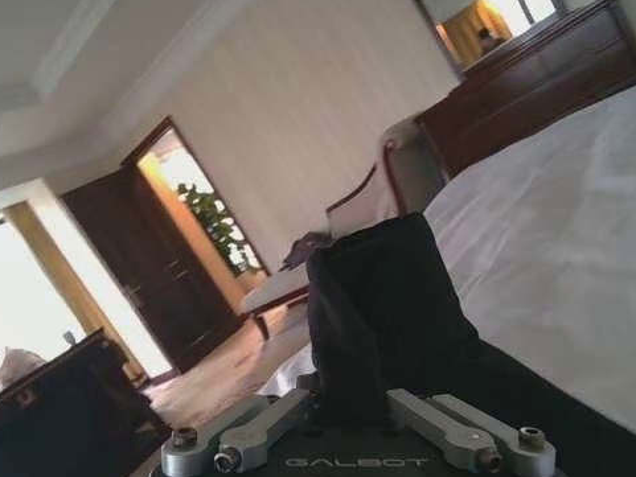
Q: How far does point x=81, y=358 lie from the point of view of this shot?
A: Approximately 315.4 centimeters
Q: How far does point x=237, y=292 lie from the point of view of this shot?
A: Approximately 555.2 centimeters
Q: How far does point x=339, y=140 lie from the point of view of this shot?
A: Approximately 398.5 centimeters
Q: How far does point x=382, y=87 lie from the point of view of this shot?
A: Approximately 367.8 centimeters
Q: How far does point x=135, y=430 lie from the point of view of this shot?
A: Approximately 320.5 centimeters
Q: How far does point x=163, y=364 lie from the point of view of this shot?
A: Approximately 483.5 centimeters
